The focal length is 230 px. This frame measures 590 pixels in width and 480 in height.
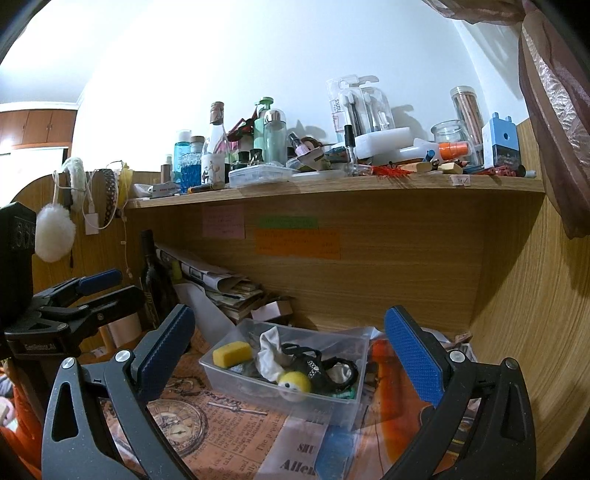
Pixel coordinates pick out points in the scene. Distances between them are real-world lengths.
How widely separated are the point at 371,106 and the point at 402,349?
0.422 metres

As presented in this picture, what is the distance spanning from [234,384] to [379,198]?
0.420 meters

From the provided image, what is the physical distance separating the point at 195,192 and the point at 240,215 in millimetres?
227

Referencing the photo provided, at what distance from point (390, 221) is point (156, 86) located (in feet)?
3.338

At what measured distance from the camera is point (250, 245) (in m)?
0.562

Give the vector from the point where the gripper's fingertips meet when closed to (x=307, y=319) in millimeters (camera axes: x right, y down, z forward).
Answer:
(42, 145, 403)

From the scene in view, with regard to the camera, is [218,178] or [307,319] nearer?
[218,178]

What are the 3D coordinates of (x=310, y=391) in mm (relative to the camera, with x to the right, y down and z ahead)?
(30, 211, 279)

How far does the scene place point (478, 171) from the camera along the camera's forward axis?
182 mm

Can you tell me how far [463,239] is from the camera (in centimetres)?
35.5

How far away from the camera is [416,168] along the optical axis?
199mm

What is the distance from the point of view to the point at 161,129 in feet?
2.225

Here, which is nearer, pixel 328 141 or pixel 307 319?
pixel 328 141

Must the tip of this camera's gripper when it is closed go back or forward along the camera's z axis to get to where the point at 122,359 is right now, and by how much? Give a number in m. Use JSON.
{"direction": "back", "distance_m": 0.068}

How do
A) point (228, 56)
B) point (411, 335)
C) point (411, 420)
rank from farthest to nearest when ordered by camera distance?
point (228, 56) > point (411, 420) > point (411, 335)

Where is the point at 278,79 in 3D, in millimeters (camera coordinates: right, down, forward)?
(-29, -426, 474)

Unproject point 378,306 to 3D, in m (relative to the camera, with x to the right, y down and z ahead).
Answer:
(0.192, 0.134, 0.456)

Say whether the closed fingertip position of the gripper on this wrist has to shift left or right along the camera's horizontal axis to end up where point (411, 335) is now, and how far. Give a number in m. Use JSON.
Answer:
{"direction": "right", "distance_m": 0.050}

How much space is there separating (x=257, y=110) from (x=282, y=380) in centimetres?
50.4

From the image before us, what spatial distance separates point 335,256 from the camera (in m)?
0.478

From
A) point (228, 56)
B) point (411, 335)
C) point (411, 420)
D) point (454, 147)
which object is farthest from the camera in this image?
point (228, 56)

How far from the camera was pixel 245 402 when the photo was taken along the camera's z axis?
12.10 inches

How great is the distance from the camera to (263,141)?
15.45 inches

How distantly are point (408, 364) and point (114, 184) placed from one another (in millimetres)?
566

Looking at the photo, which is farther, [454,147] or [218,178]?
[218,178]

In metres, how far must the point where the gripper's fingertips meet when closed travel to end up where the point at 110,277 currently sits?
0.204

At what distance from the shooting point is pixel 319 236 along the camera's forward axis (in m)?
0.486
